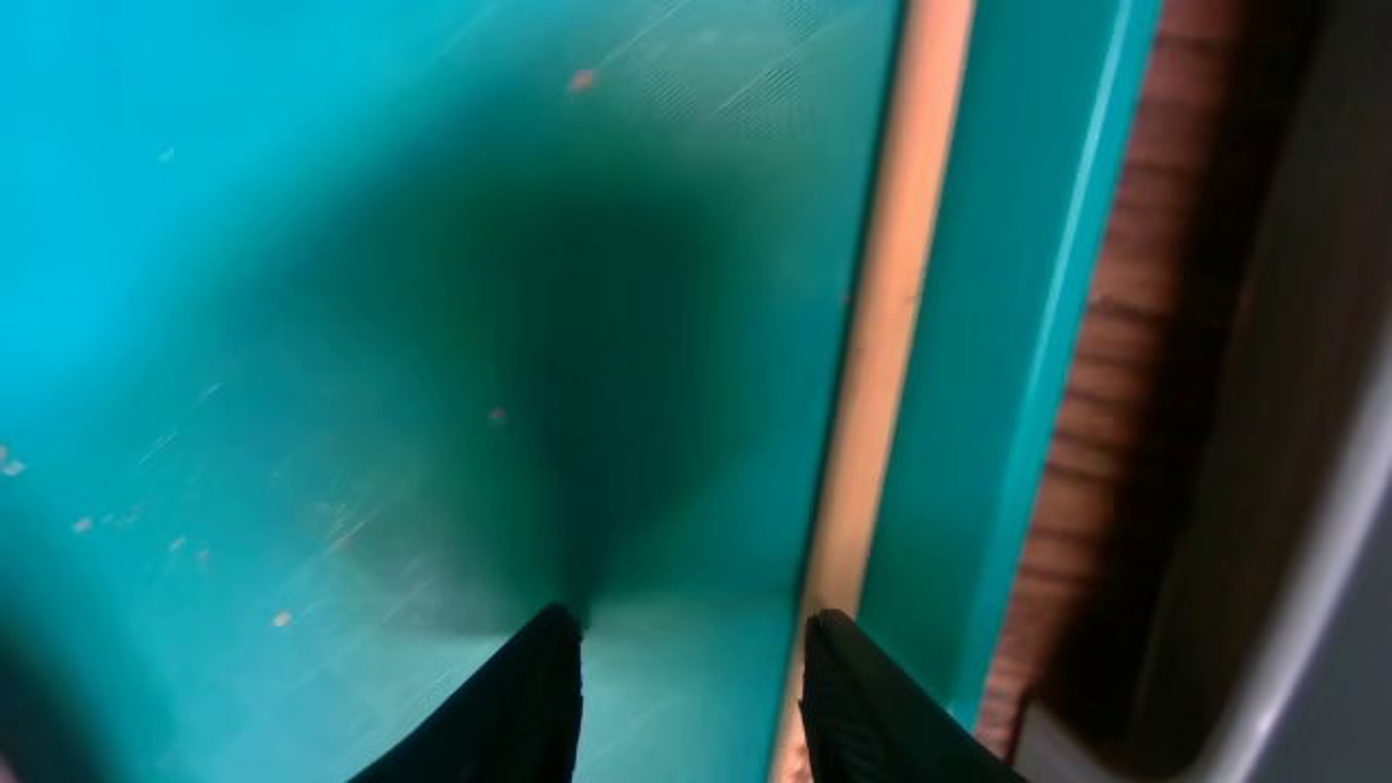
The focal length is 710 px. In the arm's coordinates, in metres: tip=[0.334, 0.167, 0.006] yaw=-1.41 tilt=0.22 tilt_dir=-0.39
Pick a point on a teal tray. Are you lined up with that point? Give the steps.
Teal tray: pixel (329, 218)
Going straight down, the gripper lands at: (682, 614)
Offset right in the picture ≈ -0.044 m
Offset up in the picture ≈ 0.056 m
Picture right, in the arm's axes = (cos(yaw), sin(yaw)) = (cos(-1.41), sin(-1.41)) = (0.160, -0.987)
Picture up, in the arm's axes = (-sin(yaw), cos(yaw)) = (0.987, 0.160)
Move = offset right * picture right + offset up * picture up = -0.044 * (0.160, -0.987) + 0.056 * (0.987, 0.160) = (0.048, 0.052) m
New position = tip + move = (0.334, 0.167) + (0.048, 0.052) = (0.382, 0.219) m
Length of the move = sqrt(0.048^2 + 0.052^2) = 0.071 m
Lined up (within 0.02 m)? 0.071 >= 0.02, so no
